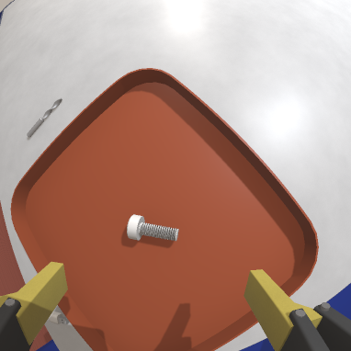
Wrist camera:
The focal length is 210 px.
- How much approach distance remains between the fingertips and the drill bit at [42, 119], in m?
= 0.162
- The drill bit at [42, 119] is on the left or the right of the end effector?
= left
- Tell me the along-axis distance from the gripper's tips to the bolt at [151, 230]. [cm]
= 8.0
